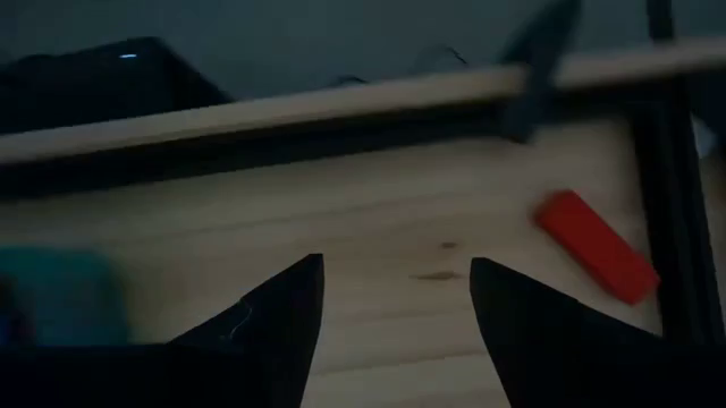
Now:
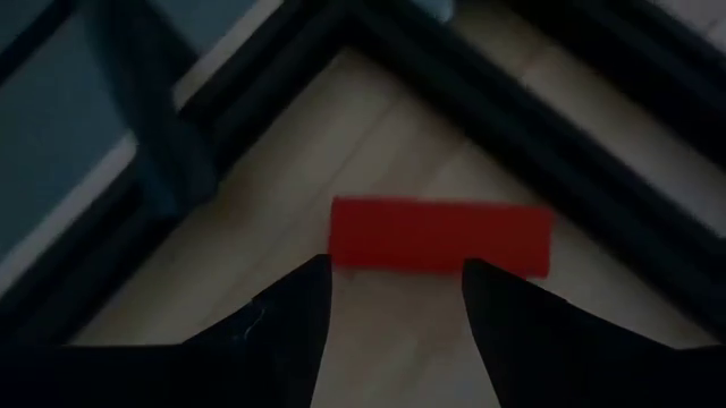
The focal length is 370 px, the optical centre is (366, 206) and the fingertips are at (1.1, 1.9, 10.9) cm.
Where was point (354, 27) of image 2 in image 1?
[649, 117]
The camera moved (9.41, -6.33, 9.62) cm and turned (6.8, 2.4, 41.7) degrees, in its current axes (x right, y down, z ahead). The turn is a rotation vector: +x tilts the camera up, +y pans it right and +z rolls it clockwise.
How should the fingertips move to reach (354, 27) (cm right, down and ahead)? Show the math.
In image 1: (649, 117)
Lens distortion: small
Without the rotation = (649, 117) rotated by (-6.8, -2.4, -41.7) degrees = (508, 13)
Shift in x = 508 - 354 = 154 px
Pixels from centre = 508 - 366 = 142 px
Depth = (focal length * move right - pixels from centre * move ahead) / shift = (370 * 9.41 - 142 * 9.62) / 154 = (3481.7 - 1366.04) / 154 = 2115.66 / 154 = 13.7 cm
Right of the camera = (x - centre x) * depth / focal length = (354 - 366) * 13.7 / 370 = -0.4 cm
Down from the camera = (y - centre y) * depth / focal length = (27 - 206) * 13.7 / 370 = -6.6 cm
Offset = (right, down, depth) - fingertips = (-0.4, -6.6, 13.7) - (1.1, 1.9, 10.9) = (-1.5, -8.5, 2.8) cm
Is that point where the fingertips would close? no
